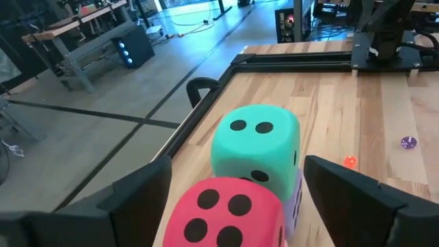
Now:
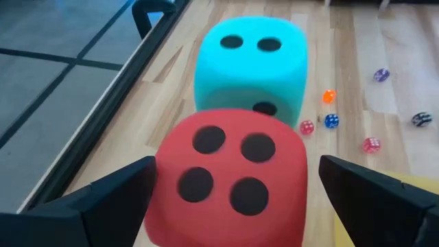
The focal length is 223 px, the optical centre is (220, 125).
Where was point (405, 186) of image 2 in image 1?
on the gripper
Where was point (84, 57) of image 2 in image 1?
[150, 118]
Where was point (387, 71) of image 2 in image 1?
[413, 139]
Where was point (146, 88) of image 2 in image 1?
[190, 149]
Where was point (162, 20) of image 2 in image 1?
[208, 94]
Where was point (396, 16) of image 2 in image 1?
[427, 83]
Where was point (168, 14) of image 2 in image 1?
[213, 89]
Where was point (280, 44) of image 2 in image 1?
[272, 127]
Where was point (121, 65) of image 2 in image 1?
[177, 125]
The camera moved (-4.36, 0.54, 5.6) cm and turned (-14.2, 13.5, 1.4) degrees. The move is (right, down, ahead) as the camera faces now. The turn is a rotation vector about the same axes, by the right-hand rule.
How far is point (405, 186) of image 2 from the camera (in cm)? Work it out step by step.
Match in image 1: it moves with the camera, so can't triangulate
Depth by eye ~ 7.1 cm
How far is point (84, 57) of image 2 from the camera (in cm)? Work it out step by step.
Match in image 1: (150, 118)
Lens distortion: small
With the camera's turn undone = (150, 118) rotated by (14.2, -13.5, -1.4) degrees = (81, 59)
Disparity in x = 81 - 84 = -3 px, too small to triangulate
Depth by eye ~ 190.5 cm
